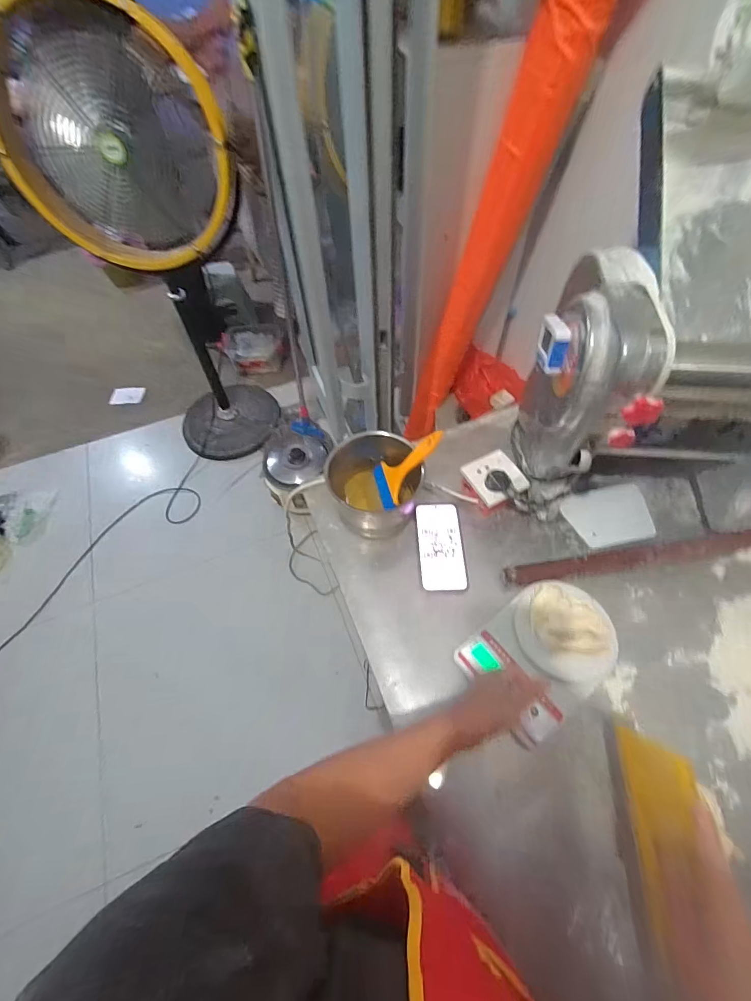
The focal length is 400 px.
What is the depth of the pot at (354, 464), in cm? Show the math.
Edge pixels: (373, 431), (373, 540)
Physical size parallel to the image plane: about 17.7 cm
Size in pixels = 540 - 431 = 109 px
Depth = focal length * physical size / size in pixels = 400 * 17.7 / 109 = 65.0 cm
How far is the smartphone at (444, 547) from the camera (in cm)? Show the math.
Edge pixels: (436, 504), (445, 592)
Physical size parallel to the image plane: about 14.9 cm
Size in pixels = sqrt((445 - 436)^2 + (592 - 504)^2) = 88 px
Depth = focal length * physical size / size in pixels = 400 * 14.9 / 88 = 67.7 cm
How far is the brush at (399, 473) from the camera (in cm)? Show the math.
Edge pixels: (434, 431), (386, 510)
Physical size parallel to the image plane: about 15.0 cm
Size in pixels = sqrt((434 - 386)^2 + (510 - 431)^2) = 92 px
Depth = focal length * physical size / size in pixels = 400 * 15.0 / 92 = 65.2 cm
